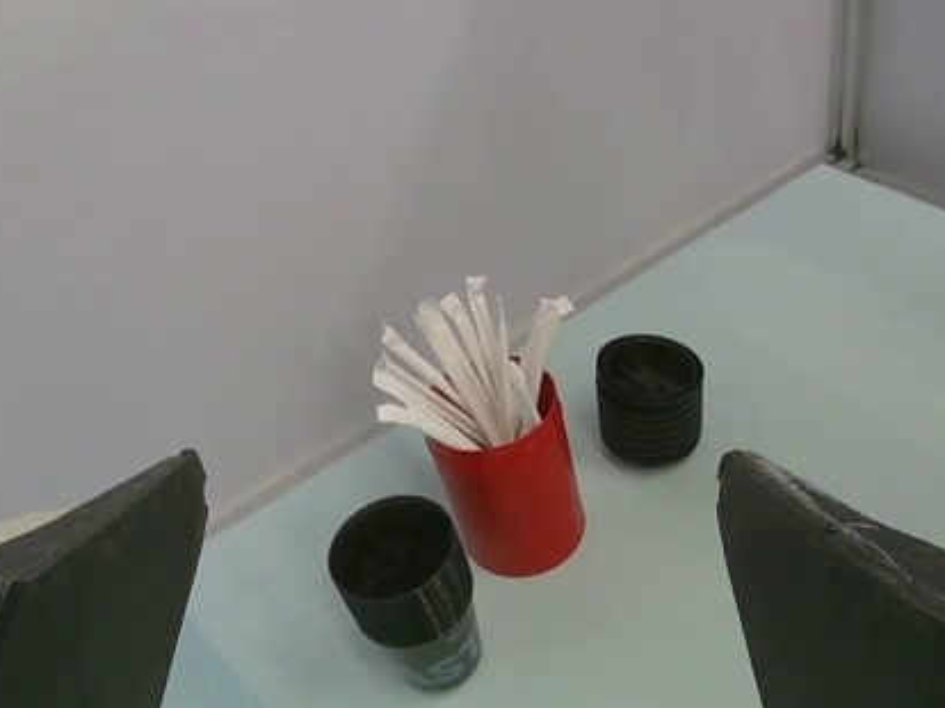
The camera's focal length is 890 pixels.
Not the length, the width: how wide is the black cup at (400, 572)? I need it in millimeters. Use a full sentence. The estimated width of the black cup at (400, 572) is 82 millimeters.
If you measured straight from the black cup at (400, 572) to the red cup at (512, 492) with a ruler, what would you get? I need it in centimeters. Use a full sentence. The black cup at (400, 572) and the red cup at (512, 492) sit about 10.1 centimeters from each other.
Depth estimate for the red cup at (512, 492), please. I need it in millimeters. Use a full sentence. From where the picture was taken, the red cup at (512, 492) is about 660 millimeters away.
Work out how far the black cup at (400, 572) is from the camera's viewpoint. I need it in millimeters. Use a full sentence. The black cup at (400, 572) is at a depth of 655 millimeters.
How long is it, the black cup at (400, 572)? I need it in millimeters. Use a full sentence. The longest visible dimension of the black cup at (400, 572) is 147 millimeters.
